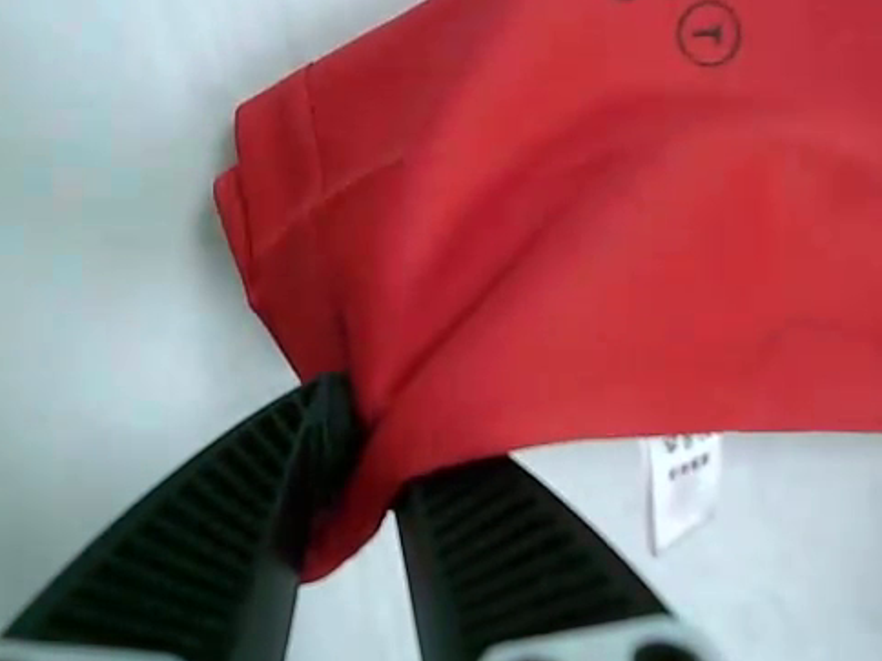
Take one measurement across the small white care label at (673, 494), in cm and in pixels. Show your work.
True size ≈ 1.6 cm
Edge pixels: (647, 496), (718, 493)
Apparent size = √((718 - 647)² + (496 - 493)²) = 71 px
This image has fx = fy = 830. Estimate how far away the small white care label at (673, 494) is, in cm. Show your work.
Distance = focal length · true size / apparent size = 830 · 1.6 / 71 = 18.7 cm
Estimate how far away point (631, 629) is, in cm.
8.1
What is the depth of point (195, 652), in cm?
7.9
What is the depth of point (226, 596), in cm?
8.7
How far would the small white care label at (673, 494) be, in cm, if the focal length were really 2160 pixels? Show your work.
Distance = focal length · true size / apparent size = 2160 · 1.6 / 71 = 48.7 cm
